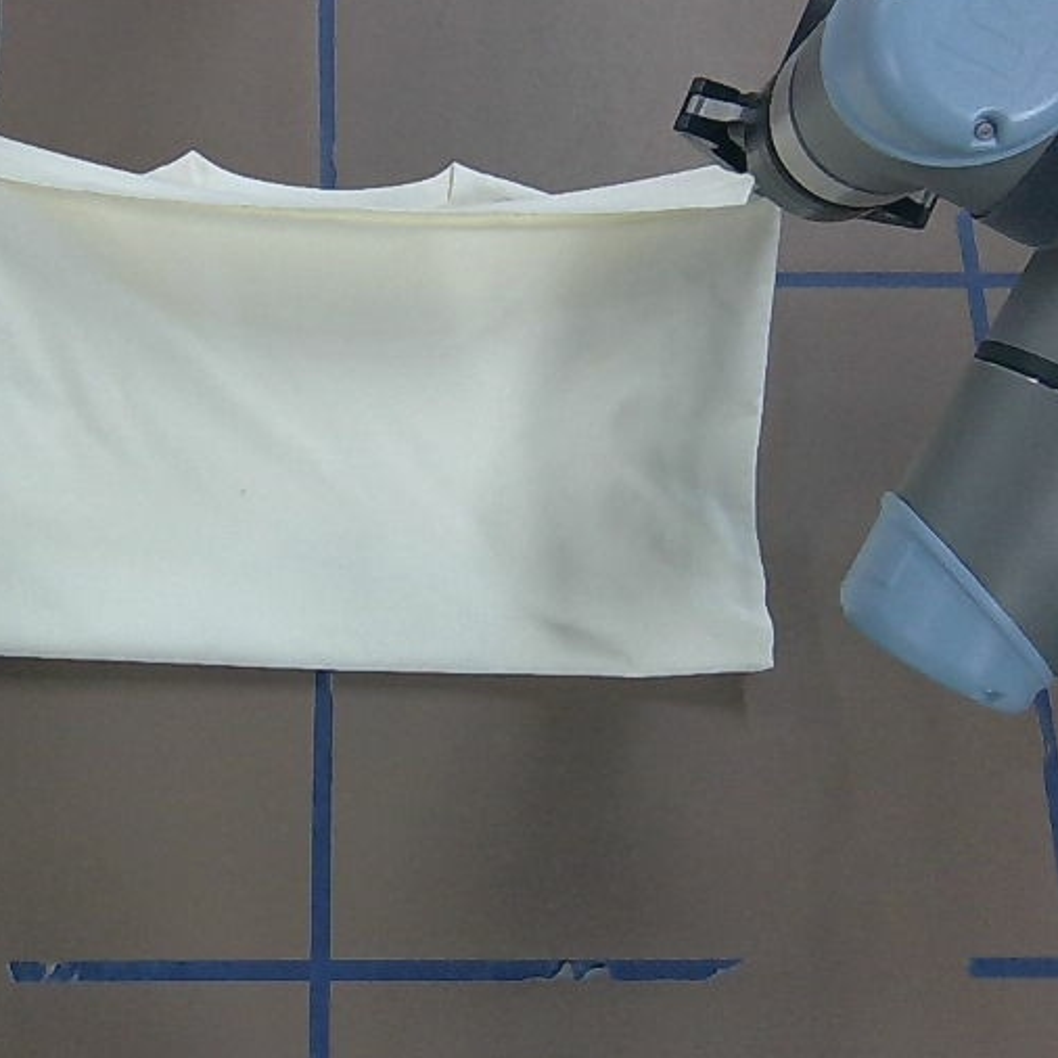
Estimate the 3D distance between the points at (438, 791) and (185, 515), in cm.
20.7
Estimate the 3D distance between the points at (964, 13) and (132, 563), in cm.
51.9
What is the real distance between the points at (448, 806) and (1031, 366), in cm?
41.3
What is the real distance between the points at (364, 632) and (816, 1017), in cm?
30.6
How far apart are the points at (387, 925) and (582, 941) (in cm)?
10.2
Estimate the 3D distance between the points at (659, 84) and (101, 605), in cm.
48.8
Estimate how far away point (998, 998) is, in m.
0.757
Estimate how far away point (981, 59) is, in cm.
44.4
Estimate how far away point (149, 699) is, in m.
0.806
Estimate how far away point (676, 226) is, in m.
0.815
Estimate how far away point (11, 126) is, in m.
0.936
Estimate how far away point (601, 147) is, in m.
0.935
